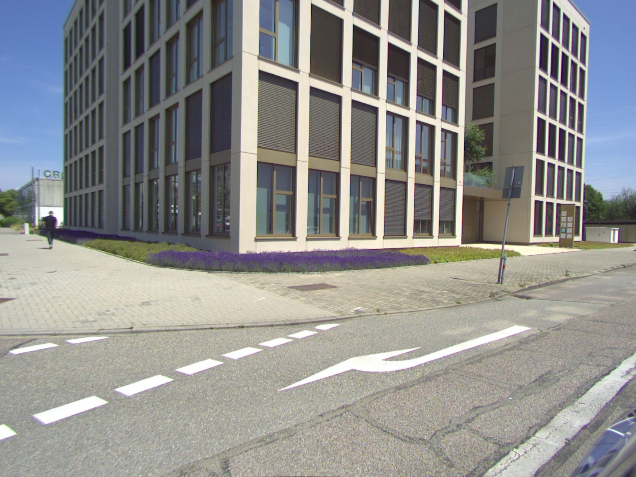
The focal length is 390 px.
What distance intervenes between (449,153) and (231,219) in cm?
1733

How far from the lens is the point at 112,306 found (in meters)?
7.40

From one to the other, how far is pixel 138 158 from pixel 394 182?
53.0 feet

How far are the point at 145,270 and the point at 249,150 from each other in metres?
6.18

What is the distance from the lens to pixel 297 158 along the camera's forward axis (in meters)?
17.1

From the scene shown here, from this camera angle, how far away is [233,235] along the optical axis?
51.1 ft

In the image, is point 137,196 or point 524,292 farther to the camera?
point 137,196

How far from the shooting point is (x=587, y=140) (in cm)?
4352

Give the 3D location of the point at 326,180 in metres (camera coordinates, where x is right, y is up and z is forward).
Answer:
(0.42, 2.69, 19.06)

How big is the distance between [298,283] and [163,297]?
3535mm

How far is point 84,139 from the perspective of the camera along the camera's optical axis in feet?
120

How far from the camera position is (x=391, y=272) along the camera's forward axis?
13.6 metres

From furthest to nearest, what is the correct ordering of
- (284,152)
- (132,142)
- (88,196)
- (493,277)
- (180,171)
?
(88,196), (132,142), (180,171), (284,152), (493,277)

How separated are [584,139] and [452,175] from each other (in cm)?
2650

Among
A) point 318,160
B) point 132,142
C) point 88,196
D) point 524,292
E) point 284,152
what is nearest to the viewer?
point 524,292

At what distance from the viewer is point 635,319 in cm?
739

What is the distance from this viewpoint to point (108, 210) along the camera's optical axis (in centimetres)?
3073

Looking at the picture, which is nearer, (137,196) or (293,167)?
(293,167)

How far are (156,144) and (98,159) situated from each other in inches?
543

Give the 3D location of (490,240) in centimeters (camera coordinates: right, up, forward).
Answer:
(1596, -14, 3727)

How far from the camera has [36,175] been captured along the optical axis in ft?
191

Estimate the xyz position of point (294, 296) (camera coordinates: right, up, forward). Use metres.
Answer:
(-0.52, -1.24, 8.79)

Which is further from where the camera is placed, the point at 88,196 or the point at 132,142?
the point at 88,196
